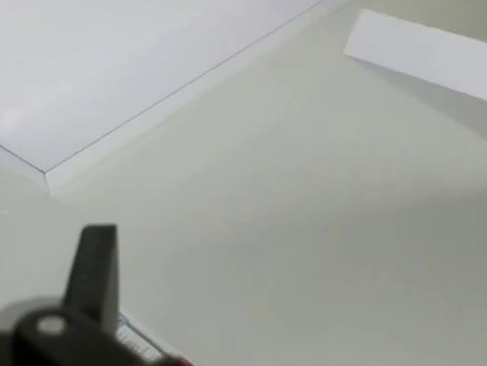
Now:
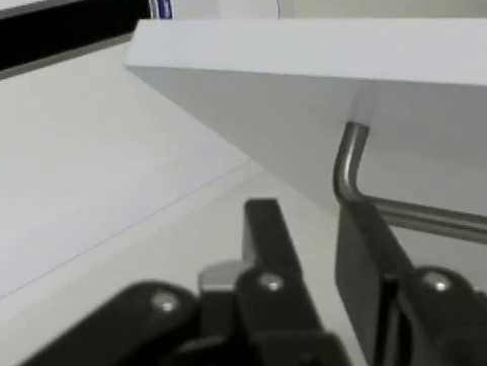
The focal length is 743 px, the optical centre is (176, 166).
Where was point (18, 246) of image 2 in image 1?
[120, 74]
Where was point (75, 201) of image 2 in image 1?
[171, 27]
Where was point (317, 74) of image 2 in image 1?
out of view
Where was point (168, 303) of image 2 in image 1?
on the gripper
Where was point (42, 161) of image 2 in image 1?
out of view
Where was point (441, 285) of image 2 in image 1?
on the gripper
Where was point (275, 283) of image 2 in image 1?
on the gripper
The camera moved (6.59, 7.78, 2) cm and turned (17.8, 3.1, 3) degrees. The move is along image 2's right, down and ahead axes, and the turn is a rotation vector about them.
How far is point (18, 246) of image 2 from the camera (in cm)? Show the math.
In image 1: (120, 74)
Lens distortion: small
With the camera's turn undone = (120, 74) rotated by (-17.8, -3.1, -3) degrees = (80, 311)
Disparity in y = 311 - 246 = 65 px
Pixels from centre = 311 - 166 = 145 px
Depth = (focal length · move down - pixels from centre · move ahead) / disparity = (743 · 7.78 - 145 · 2) / 65 = (5780.54 - 290) / 65 = 5490.54 / 65 = 84.5 cm
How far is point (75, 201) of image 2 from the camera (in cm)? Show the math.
In image 1: (171, 27)
Lens distortion: small
With the camera's turn undone = (171, 27) rotated by (-17.8, -3.1, -3) degrees = (130, 261)
Disparity in y = 261 - 201 = 60 px
Pixels from centre = 261 - 166 = 95 px
Depth = (focal length · move down - pixels from centre · move ahead) / disparity = (743 · 7.78 - 95 · 2) / 60 = (5780.54 - 190) / 60 = 5590.54 / 60 = 93.2 cm
